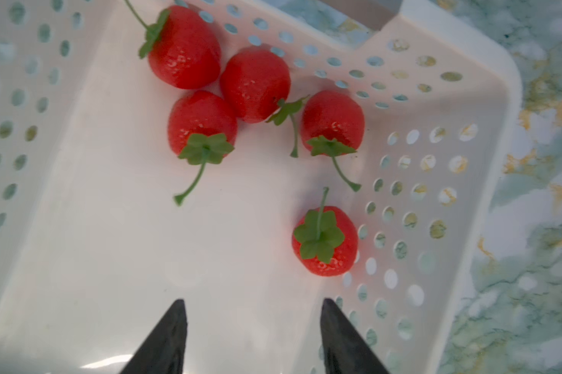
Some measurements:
Q1. In gripper-forward terms, how far away is the white basket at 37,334 from the tips?
A1. approximately 31 millimeters

Q2. How far ahead of your fingertips is the shiny red strawberry at 256,75, counting only the way the gripper faces?
A2. approximately 84 millimeters

Q3. If the gripper were to line up with the white basket, would it shift left or right?
A3. left

Q4. Sideways and up-down adjustment to point the claw at the shiny red strawberry at 256,75?
A4. 4 millimeters to the right; 68 millimeters up

Q5. Please tell me if, in the camera image, the end effector must shift up or down to be aimed at the white basket.
A5. down

